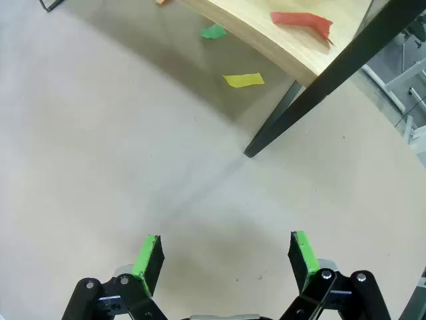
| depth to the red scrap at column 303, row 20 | 11.4 cm. |
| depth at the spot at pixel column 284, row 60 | 12.0 cm. |
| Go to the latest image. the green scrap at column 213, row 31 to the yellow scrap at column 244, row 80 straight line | 8.6 cm. |
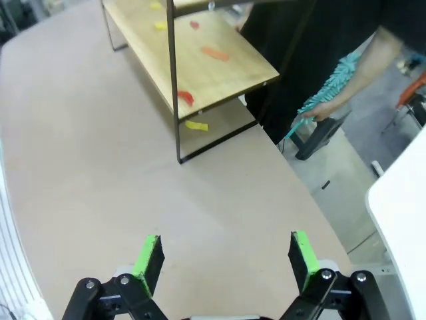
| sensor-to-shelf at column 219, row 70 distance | 38.3 cm. |
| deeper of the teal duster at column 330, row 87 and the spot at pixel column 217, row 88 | The teal duster at column 330, row 87. |
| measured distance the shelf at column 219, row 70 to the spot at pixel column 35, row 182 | 45.5 cm. |
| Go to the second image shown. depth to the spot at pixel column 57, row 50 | 58.1 cm. |
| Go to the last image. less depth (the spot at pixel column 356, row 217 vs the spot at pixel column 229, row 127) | The spot at pixel column 229, row 127. |
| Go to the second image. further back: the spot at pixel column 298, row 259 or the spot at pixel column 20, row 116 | The spot at pixel column 20, row 116. |
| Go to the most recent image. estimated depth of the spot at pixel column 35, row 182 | 43.4 cm. |
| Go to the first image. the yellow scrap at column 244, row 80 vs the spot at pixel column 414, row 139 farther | The spot at pixel column 414, row 139. |
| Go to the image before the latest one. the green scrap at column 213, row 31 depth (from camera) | 29.3 cm. |
